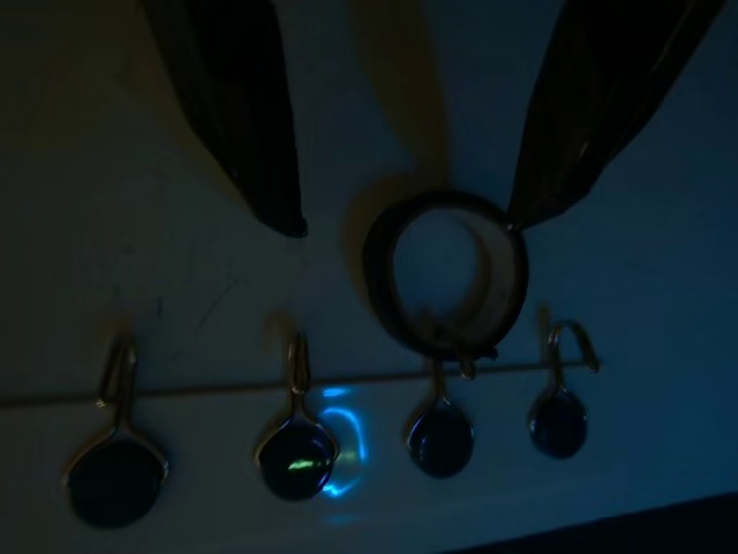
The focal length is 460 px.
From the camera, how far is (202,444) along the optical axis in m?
0.109

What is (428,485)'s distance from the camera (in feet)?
0.416

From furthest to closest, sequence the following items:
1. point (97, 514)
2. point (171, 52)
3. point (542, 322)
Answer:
point (542, 322), point (97, 514), point (171, 52)

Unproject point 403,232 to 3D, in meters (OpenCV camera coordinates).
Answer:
(0.009, -0.013, 0.118)

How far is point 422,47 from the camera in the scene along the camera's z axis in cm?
12.0

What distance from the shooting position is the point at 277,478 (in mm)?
112

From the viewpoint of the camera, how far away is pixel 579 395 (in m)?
0.141

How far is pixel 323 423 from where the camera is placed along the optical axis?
11.6 cm

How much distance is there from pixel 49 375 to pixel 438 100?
0.375ft

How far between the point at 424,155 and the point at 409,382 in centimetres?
6.1

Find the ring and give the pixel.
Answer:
(449,274)

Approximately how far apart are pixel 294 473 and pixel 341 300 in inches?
1.75

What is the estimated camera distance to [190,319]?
0.351 ft

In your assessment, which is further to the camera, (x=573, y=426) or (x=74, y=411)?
(x=573, y=426)

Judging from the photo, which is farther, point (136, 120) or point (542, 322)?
point (542, 322)

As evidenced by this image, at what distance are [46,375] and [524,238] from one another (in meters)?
0.125

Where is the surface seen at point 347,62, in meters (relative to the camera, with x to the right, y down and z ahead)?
(-0.005, -0.055, 0.114)

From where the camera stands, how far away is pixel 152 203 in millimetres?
102
